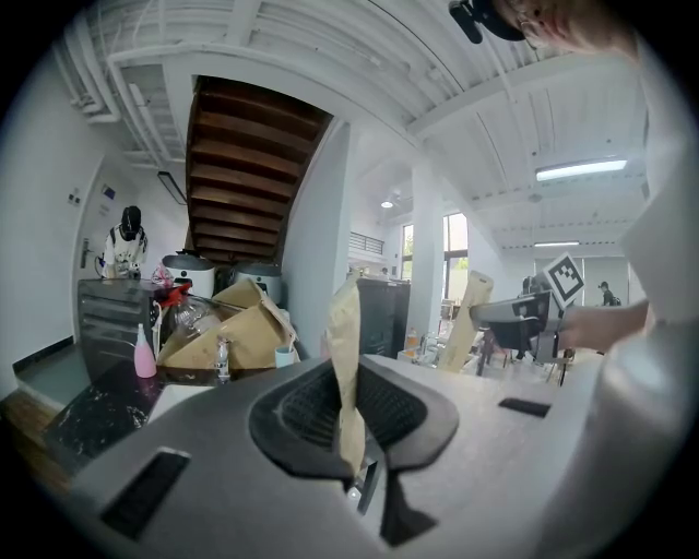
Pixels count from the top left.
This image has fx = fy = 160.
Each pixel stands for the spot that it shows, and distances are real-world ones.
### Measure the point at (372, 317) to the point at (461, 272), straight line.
474.2 centimetres.

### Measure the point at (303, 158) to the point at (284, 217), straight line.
80.6 centimetres.

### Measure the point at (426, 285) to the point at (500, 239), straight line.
476.7 centimetres.

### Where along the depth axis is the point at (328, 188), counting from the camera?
139.2 centimetres.

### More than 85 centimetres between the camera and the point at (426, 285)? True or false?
True.

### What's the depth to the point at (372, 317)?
136.9 centimetres.

